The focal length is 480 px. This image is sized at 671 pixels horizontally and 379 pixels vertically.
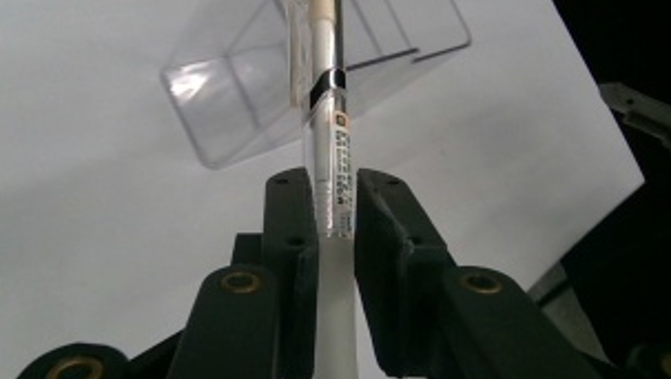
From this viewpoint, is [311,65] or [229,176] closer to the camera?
[311,65]

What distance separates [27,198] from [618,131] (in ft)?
1.903

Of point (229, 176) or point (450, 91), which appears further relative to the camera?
point (450, 91)

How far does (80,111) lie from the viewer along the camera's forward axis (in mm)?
212

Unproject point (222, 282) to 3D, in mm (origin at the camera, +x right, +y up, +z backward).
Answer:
(-17, -14, -72)

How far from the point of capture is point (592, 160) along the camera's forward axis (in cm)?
50.5

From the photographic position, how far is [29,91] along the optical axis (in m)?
0.202

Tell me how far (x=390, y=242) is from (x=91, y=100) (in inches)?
7.31

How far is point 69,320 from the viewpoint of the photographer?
0.186 metres

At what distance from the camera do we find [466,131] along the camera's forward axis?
387mm

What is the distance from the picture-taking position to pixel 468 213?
0.358 metres

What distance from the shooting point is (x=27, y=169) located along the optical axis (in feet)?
0.631

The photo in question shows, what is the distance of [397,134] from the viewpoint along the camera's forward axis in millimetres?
336

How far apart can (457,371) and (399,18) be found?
0.702ft

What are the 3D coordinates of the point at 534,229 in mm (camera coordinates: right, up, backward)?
(162, -33, -405)

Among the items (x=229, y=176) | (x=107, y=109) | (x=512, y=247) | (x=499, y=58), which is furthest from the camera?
(x=499, y=58)

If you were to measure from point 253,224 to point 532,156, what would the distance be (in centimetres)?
29.0

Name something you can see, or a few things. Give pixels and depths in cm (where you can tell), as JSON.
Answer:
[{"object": "pen", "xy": [324, 149], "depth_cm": 11.0}, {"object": "clear box", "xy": [273, 74]}]
